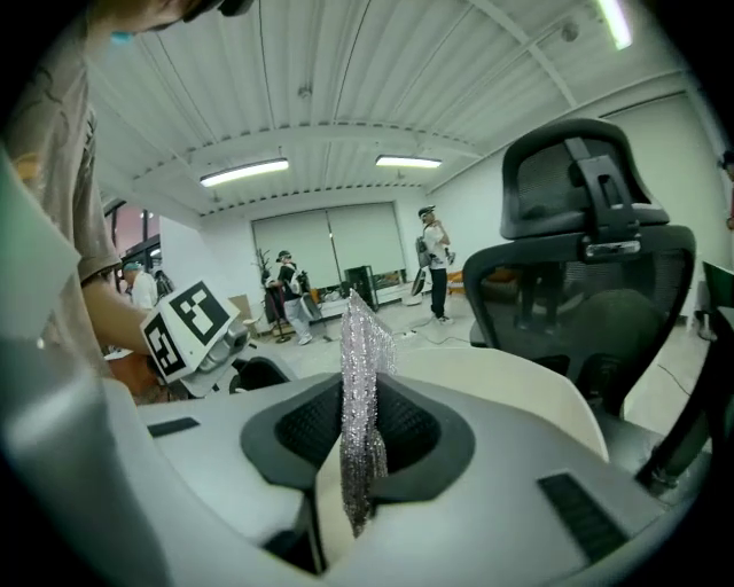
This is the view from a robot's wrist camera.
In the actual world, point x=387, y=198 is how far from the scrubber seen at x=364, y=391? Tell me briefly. 4.48 m or so.
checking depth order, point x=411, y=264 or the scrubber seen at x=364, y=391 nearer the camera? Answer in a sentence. The scrubber seen at x=364, y=391 is closest.
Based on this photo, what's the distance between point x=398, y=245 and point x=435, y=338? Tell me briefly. Looks like 2.88 m.
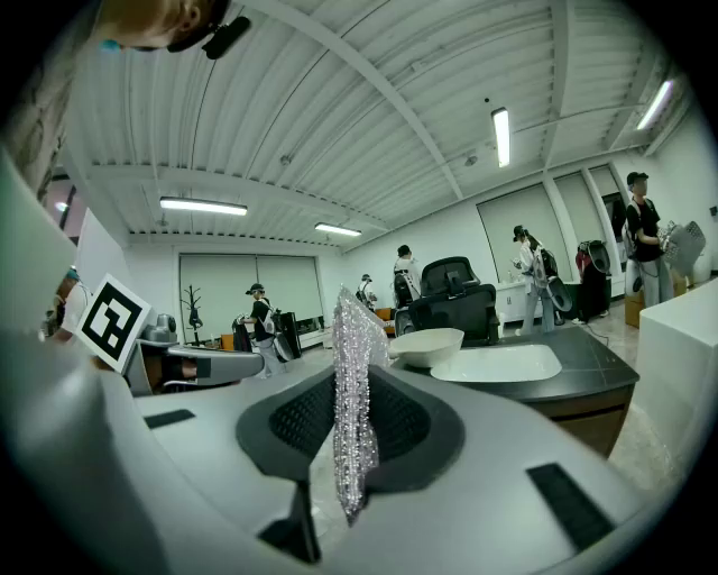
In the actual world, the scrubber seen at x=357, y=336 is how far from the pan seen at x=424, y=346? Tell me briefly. 0.79 m or so.
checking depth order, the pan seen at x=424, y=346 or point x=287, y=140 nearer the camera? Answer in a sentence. The pan seen at x=424, y=346 is closest.
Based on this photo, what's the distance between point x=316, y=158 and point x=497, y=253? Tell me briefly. Looks like 3.62 m.
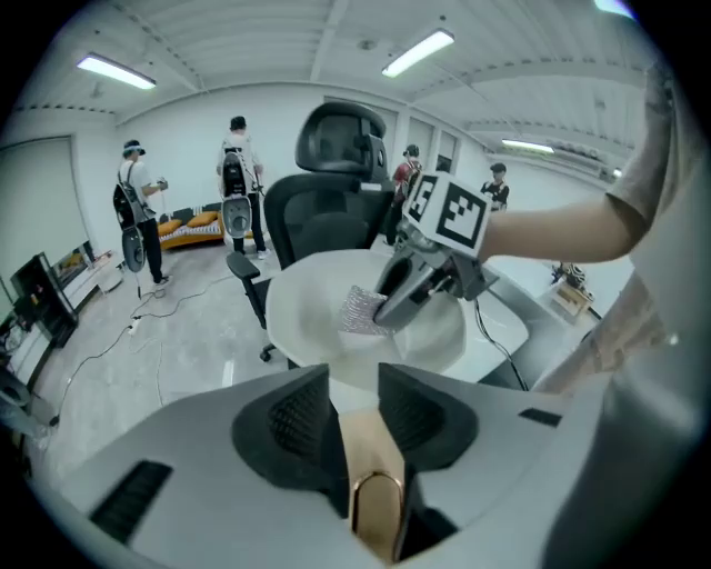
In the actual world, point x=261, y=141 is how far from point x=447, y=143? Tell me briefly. 4.12 m or so.
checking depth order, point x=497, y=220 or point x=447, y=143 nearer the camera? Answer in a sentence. Point x=497, y=220 is closest.
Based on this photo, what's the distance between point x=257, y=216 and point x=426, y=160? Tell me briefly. Looks like 3.83 m.
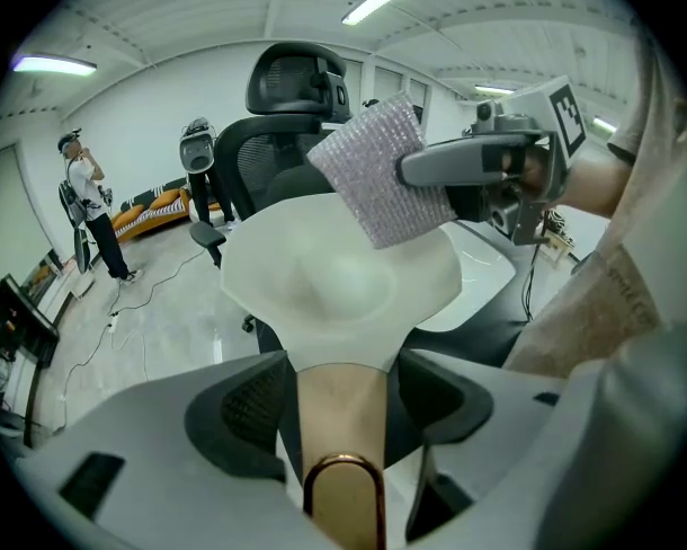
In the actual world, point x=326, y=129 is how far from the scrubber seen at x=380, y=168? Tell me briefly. 0.34 m or so.
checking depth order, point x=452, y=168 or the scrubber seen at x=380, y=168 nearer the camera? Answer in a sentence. Point x=452, y=168 is closest.
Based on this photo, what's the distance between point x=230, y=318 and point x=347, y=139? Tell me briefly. Looks like 1.30 m.
